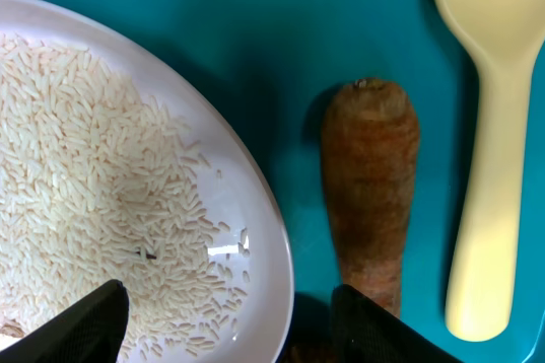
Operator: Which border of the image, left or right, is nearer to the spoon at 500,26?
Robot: Right
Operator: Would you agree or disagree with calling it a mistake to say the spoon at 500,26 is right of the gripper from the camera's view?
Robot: Disagree
